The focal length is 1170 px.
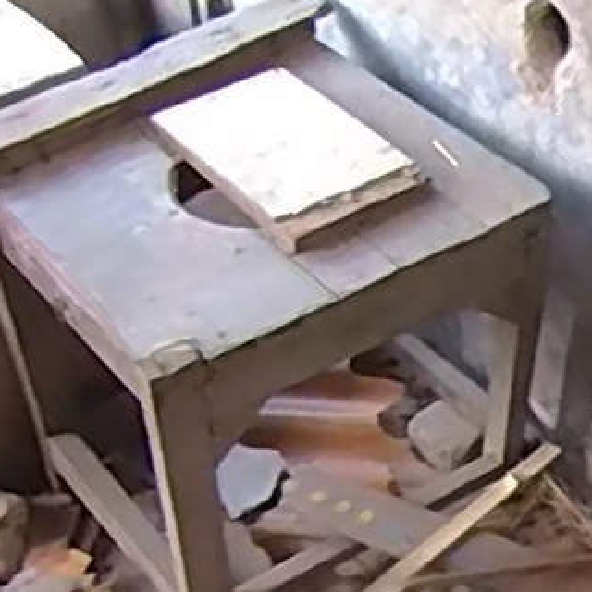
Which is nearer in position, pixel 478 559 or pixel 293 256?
pixel 293 256

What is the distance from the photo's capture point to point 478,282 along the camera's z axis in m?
1.072

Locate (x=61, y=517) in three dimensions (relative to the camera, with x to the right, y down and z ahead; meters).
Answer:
(-0.275, 0.260, 1.390)

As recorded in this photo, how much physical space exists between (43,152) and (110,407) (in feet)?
1.107

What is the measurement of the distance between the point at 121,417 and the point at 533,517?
1.617ft

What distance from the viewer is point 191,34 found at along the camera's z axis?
1.277m

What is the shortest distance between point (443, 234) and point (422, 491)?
38.5cm

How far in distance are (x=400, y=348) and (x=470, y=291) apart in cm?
40.9

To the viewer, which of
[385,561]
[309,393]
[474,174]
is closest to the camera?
[474,174]

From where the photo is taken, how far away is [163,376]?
3.094ft

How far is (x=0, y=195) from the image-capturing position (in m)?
1.174

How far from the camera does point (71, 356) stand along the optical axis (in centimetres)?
133.9

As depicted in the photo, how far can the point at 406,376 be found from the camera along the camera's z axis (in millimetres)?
1509

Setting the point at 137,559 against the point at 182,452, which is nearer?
the point at 182,452

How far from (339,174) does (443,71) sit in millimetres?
200

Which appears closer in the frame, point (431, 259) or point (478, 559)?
point (431, 259)

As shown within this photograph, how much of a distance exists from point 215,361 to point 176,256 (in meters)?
0.130

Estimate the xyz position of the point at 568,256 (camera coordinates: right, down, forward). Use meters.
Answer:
(0.277, -0.041, 1.181)

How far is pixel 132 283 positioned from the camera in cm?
102.1

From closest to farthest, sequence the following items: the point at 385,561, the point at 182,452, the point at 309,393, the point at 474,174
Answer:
the point at 182,452 → the point at 474,174 → the point at 385,561 → the point at 309,393

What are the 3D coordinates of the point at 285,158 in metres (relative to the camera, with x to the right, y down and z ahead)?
(-0.009, -0.129, 1.123)

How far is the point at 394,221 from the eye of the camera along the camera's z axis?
3.474 ft

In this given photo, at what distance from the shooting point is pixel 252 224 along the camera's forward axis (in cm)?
107.9
